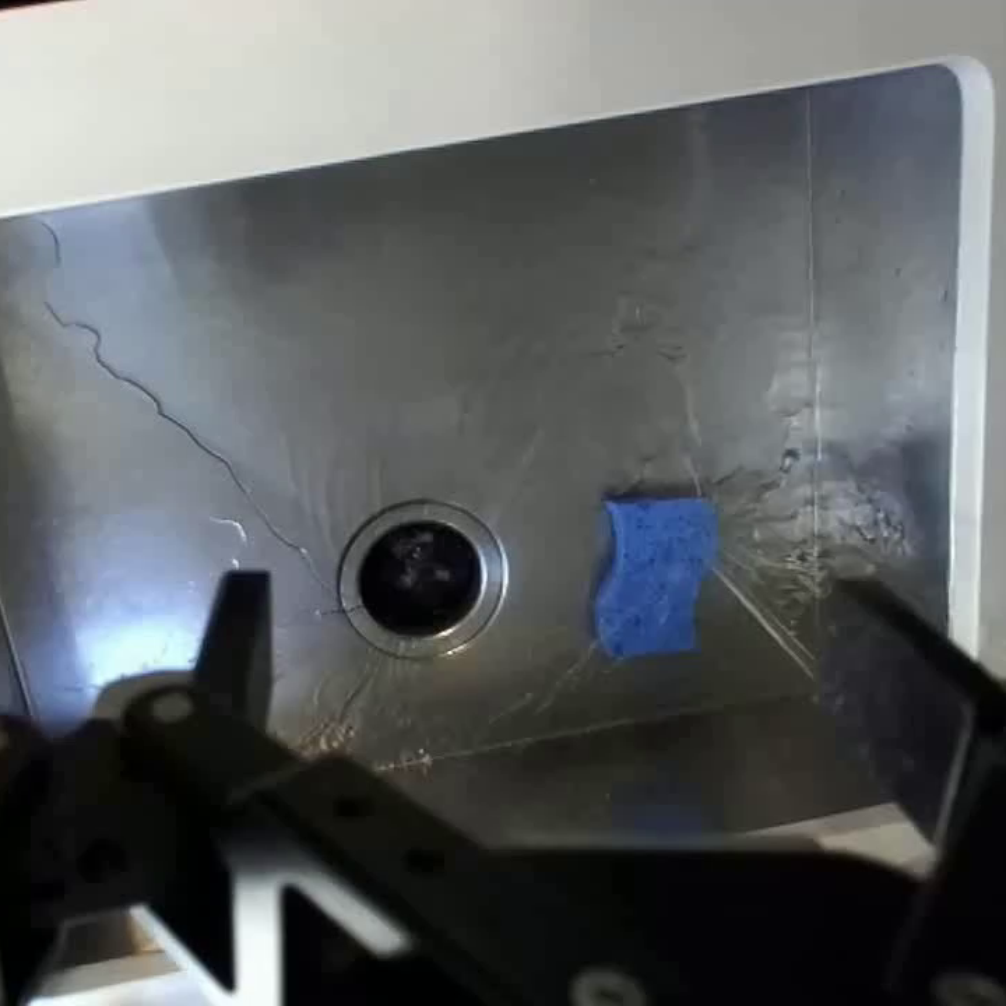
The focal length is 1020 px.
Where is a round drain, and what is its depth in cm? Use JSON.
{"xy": [421, 577], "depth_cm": 71.4}
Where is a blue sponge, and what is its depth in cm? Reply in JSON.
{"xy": [662, 528], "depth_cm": 69.4}
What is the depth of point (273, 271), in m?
0.64
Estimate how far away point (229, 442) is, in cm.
66.9
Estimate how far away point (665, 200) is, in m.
0.65
